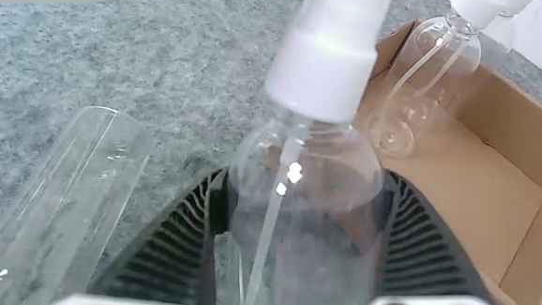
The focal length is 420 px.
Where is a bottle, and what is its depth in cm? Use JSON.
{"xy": [434, 67], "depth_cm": 25.2}
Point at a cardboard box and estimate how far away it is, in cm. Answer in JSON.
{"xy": [509, 176], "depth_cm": 30.9}
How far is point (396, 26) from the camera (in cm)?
40.2
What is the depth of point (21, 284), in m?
0.18
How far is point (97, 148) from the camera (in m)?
0.23
